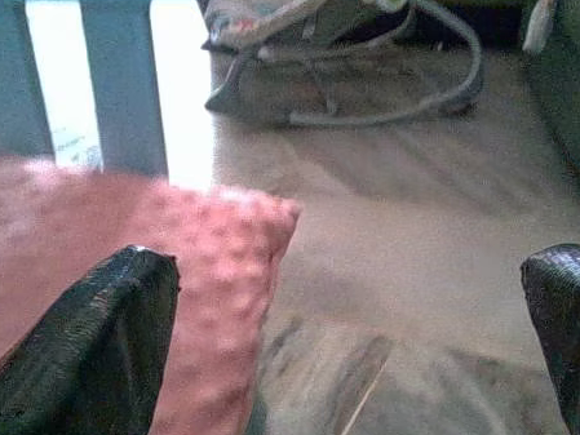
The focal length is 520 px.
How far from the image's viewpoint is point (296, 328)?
736 mm

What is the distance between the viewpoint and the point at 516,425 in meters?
0.60

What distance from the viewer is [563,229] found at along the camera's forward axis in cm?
84.4

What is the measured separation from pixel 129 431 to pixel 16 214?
262mm

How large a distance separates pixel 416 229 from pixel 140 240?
64.9cm

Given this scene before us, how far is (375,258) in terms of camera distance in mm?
823

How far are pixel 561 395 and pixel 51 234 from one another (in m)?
0.27

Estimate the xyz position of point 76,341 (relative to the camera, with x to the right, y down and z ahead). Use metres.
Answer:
(-0.027, 0.016, 0.067)

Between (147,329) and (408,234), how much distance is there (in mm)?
802

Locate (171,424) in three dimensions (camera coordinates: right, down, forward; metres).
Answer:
(-0.048, 0.084, 0.212)

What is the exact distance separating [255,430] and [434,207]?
49.4cm

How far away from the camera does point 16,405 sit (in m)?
0.06

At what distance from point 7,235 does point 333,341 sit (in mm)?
501

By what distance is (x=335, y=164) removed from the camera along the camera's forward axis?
103.7 centimetres

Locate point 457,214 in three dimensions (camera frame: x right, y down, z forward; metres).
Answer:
(0.288, -0.003, 0.888)

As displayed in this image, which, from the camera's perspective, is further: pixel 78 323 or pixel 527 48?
pixel 527 48

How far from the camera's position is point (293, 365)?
2.264 ft

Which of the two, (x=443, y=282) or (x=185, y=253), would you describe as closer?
(x=185, y=253)

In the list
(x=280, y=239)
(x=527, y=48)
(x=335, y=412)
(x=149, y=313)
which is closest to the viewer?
(x=149, y=313)

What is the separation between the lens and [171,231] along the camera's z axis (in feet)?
0.98

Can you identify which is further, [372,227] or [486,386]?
[372,227]

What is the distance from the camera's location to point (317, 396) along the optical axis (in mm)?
651

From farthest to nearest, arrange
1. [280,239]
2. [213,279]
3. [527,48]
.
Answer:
1. [527,48]
2. [280,239]
3. [213,279]
